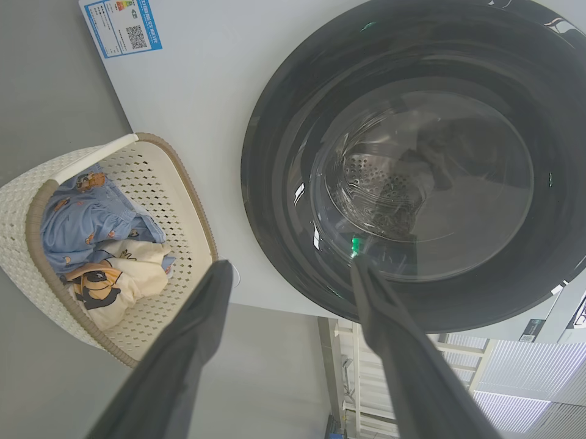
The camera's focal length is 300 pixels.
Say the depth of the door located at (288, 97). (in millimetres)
355 millimetres
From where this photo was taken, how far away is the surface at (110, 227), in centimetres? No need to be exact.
39 centimetres
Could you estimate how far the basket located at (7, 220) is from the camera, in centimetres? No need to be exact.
30 centimetres
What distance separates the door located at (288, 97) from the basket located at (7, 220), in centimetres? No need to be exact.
32 centimetres
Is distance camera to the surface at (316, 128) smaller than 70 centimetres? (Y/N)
Y
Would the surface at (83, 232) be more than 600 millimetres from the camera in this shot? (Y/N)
N
